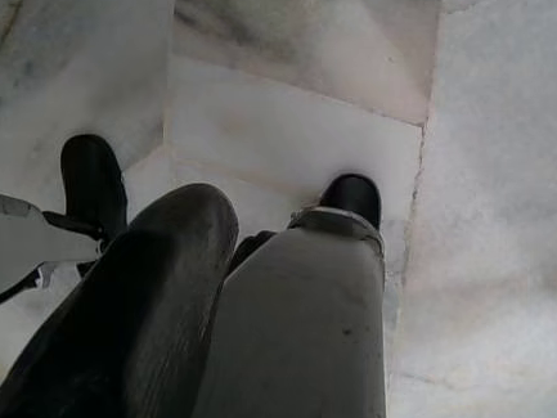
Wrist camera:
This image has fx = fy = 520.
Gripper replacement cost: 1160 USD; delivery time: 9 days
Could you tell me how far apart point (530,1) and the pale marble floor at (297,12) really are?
25.7 centimetres

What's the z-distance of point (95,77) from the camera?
62.2 centimetres

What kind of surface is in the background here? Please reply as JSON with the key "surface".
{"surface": "marble-like slabs"}

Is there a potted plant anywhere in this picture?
No, there isn't one.

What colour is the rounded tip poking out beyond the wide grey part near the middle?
The rounded tip is black.

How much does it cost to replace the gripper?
Replacing the gripper costs 1160 USD.

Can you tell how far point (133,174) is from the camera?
63.7 centimetres

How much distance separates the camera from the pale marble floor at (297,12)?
57.2 centimetres

